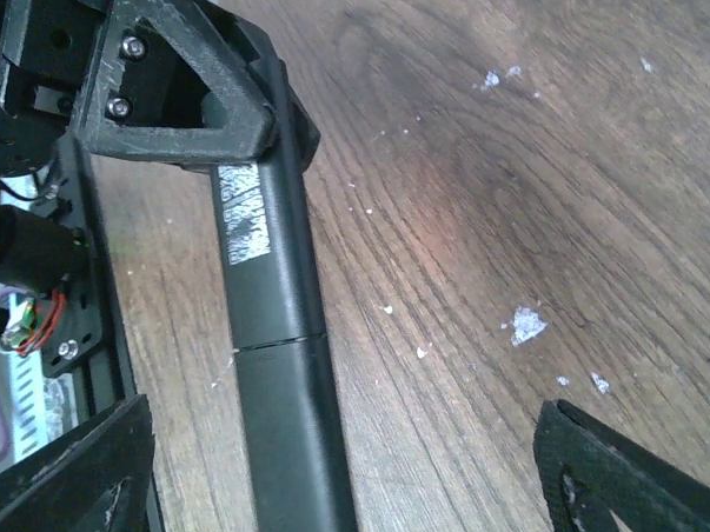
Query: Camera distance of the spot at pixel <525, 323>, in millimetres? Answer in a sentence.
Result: That's 243 millimetres.
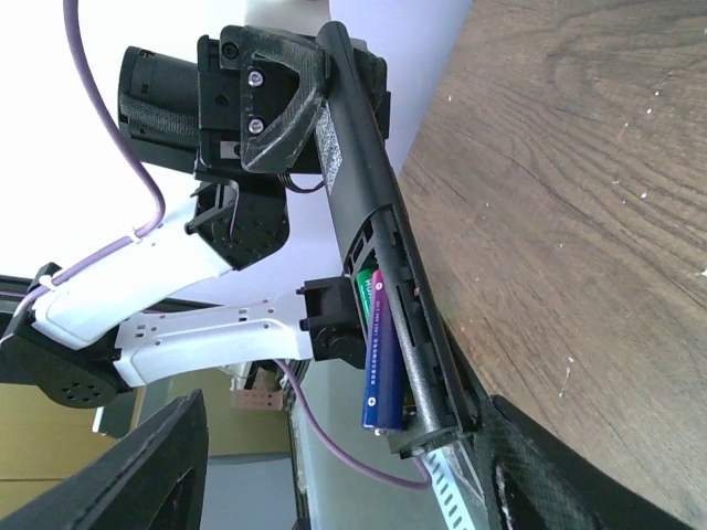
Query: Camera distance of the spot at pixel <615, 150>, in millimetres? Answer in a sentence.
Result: That's 320 millimetres.
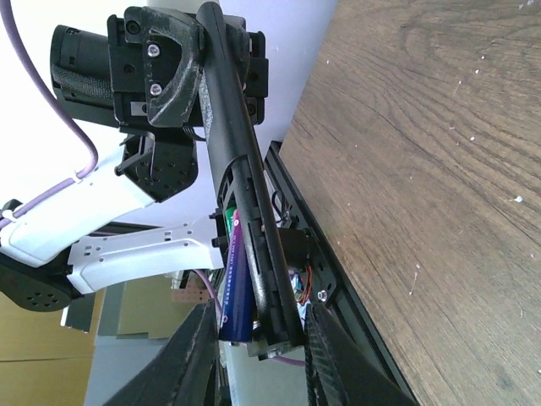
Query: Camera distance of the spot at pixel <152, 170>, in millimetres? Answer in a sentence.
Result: That's 319 millimetres.
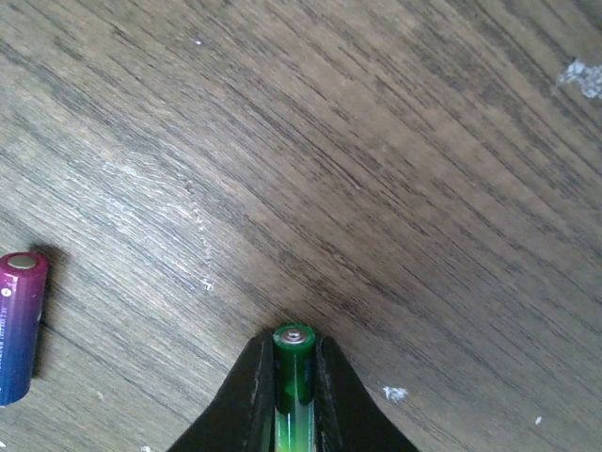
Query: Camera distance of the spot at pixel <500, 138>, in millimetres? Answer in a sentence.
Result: That's 77 millimetres.
